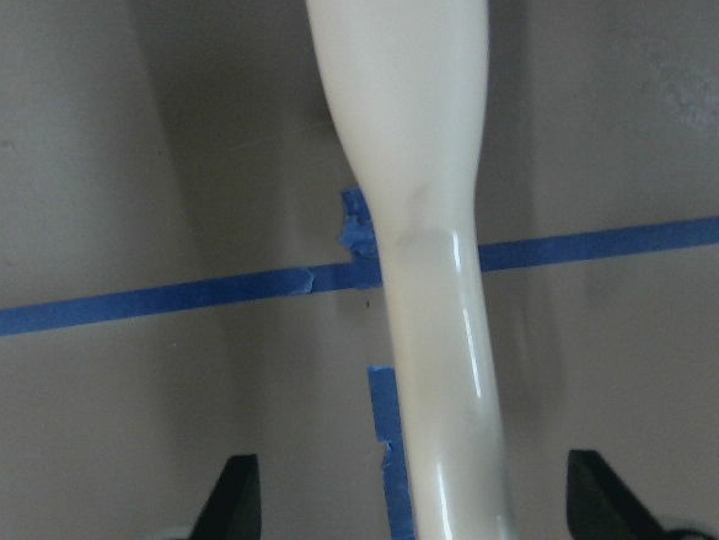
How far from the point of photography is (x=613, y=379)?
0.21 metres

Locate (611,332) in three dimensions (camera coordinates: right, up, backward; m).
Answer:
(0.091, -0.023, -0.205)

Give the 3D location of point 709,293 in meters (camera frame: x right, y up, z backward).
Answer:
(0.124, -0.008, -0.199)

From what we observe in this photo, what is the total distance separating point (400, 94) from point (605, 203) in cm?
10.1

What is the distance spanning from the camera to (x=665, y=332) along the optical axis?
0.20 m

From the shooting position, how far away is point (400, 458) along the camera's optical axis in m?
0.23

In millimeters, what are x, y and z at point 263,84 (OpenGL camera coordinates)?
(-29, 57, -174)

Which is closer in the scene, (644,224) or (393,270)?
(393,270)

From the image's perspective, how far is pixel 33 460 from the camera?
8.87 inches

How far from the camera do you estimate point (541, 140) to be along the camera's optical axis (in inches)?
7.09

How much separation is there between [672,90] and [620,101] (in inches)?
0.64

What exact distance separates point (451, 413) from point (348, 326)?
0.08 metres

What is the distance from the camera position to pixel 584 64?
0.17m

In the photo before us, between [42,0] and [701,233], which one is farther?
[701,233]

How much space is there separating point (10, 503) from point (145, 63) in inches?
7.34

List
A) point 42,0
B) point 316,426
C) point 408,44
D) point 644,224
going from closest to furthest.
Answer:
point 408,44 → point 42,0 → point 644,224 → point 316,426

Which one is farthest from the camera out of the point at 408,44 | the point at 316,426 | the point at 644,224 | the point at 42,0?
the point at 316,426

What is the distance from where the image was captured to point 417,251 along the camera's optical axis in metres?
0.13

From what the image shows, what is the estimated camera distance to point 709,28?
6.62 inches

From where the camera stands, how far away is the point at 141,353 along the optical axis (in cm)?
20.8

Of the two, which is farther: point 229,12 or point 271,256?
point 271,256

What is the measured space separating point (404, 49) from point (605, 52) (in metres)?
0.09

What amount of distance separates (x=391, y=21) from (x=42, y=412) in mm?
193
